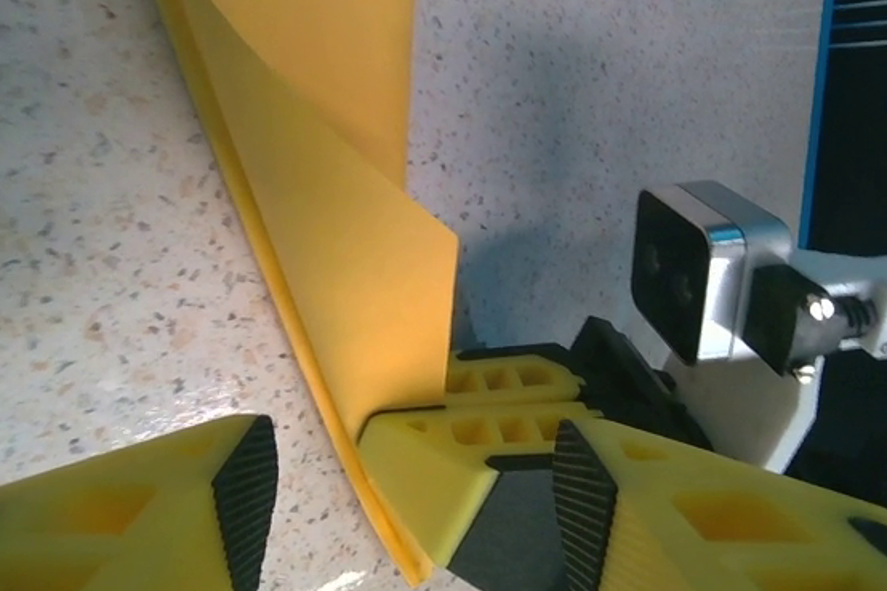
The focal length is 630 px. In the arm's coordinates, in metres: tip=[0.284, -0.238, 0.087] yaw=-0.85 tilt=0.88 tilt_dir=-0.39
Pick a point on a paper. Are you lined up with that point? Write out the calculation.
Paper: pixel (324, 154)
Where the gripper would land if lowered vertically: (173, 334)
Offset right in the image ≈ 0.025 m
Offset up in the image ≈ 0.042 m
Image right, in the arm's axes = (cos(yaw), sin(yaw)) = (cos(-0.85), sin(-0.85)) = (0.660, -0.751)
Image up, in the arm's axes = (-sin(yaw), cos(yaw)) = (0.751, 0.660)
Move = offset right × image right + offset up × image up = 0.025 × (0.660, -0.751) + 0.042 × (0.751, 0.660) = (0.048, 0.009) m
New position = tip + move = (0.284, -0.238) + (0.048, 0.009) = (0.332, -0.229) m
Distance to move = √(0.048² + 0.009²) = 0.049 m
Lined up (within 0.02 m)? 0.049 ≥ 0.02, so no
